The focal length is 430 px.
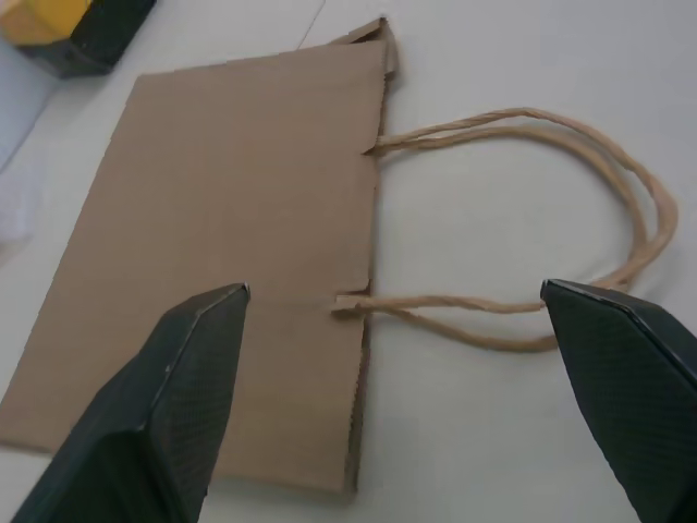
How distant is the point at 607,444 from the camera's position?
0.08 meters

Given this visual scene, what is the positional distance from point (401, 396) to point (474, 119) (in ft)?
0.40

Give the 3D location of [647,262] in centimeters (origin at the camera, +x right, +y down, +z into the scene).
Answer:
(9.2, -0.1, 12.9)

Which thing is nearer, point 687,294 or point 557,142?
point 687,294

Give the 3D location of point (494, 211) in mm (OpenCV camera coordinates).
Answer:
(60, -21, 173)

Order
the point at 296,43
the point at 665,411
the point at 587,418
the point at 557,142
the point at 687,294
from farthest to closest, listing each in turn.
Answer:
the point at 296,43, the point at 557,142, the point at 687,294, the point at 587,418, the point at 665,411

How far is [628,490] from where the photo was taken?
7.2cm

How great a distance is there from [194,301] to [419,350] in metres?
0.10

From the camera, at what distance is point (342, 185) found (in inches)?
7.87

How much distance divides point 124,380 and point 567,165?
0.551 feet

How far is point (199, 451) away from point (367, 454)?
9.5cm

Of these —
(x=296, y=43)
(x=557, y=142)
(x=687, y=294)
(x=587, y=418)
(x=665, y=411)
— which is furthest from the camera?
(x=296, y=43)

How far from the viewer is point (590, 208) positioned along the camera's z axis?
0.15 metres

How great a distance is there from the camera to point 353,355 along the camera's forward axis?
15.7 centimetres

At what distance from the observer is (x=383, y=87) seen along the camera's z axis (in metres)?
0.22

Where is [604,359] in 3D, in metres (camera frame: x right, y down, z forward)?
(0.047, 0.017, 0.077)

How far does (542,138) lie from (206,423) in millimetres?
167

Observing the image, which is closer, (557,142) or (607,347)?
(607,347)

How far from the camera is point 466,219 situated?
0.580 feet

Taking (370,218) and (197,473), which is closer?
(197,473)

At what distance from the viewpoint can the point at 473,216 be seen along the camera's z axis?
6.94 inches

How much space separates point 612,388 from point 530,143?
13.0cm

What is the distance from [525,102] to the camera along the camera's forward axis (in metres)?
0.19
